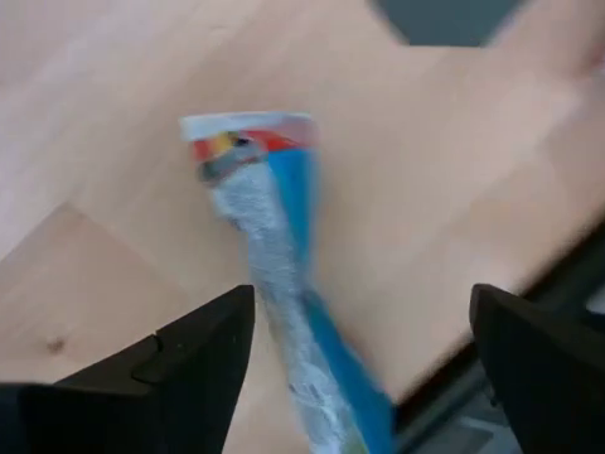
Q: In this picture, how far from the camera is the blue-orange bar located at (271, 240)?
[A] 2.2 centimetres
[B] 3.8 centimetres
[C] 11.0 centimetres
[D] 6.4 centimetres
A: [C]
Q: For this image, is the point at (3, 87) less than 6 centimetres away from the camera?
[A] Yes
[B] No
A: [B]
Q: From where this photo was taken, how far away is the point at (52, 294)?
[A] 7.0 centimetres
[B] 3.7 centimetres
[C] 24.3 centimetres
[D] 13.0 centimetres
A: [D]
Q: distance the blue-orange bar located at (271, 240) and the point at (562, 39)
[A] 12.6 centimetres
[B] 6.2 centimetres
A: [A]
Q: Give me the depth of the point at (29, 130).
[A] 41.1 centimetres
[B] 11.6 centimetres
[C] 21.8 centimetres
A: [B]
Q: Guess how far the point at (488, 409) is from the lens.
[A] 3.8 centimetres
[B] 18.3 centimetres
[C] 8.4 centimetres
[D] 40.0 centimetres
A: [B]
